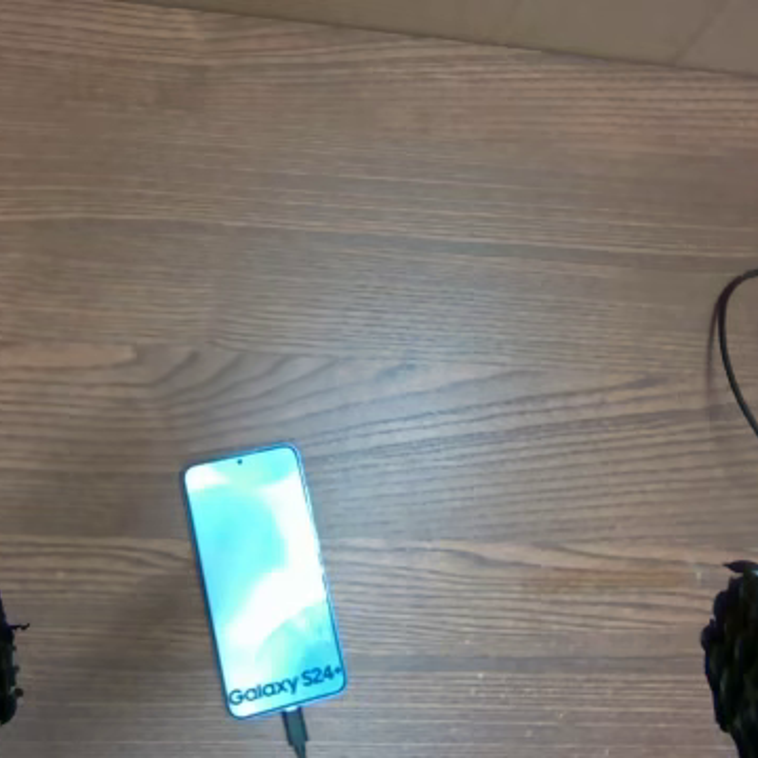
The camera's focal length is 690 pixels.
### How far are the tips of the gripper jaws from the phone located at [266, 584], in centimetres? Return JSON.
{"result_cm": 34.7}

